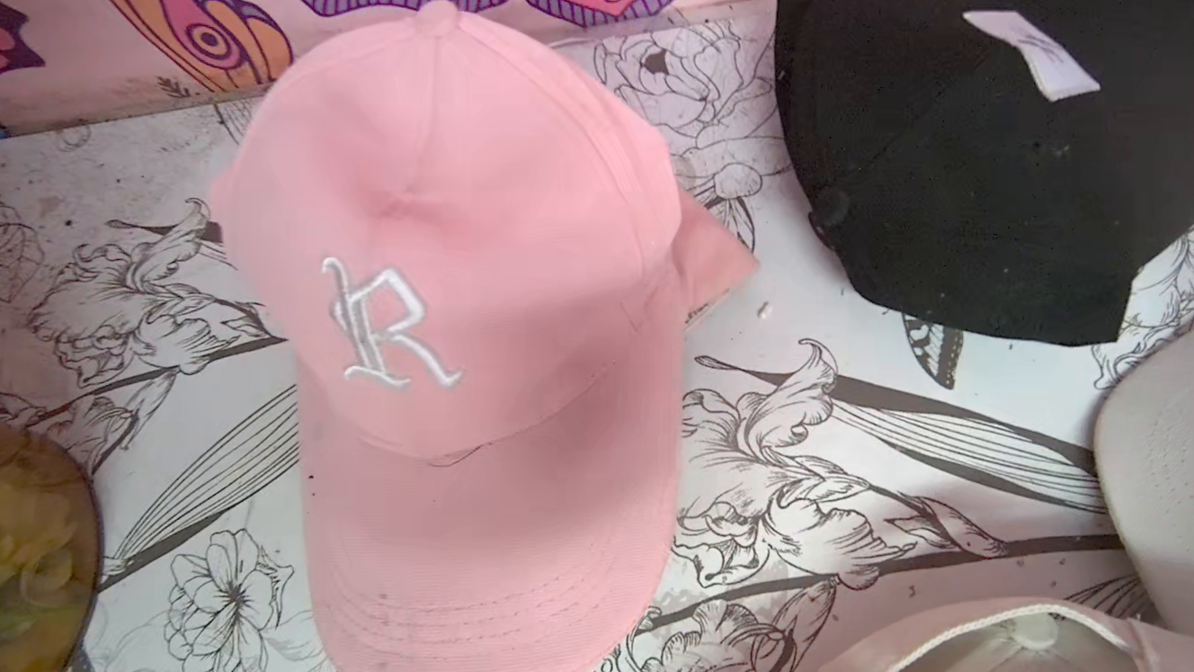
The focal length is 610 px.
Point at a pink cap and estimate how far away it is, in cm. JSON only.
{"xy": [476, 252], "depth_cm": 17.8}
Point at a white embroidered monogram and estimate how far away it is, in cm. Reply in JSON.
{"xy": [351, 311], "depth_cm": 18.1}
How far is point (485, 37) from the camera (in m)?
0.204
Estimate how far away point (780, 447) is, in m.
0.260
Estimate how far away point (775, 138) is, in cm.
30.5
